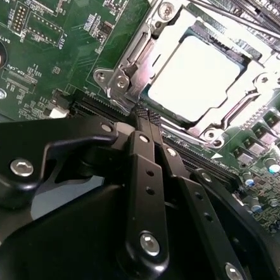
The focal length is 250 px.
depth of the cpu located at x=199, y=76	14.6 cm
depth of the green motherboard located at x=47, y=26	13.8 cm
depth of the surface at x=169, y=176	10.5 cm
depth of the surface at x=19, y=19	13.5 cm
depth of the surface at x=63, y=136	9.2 cm
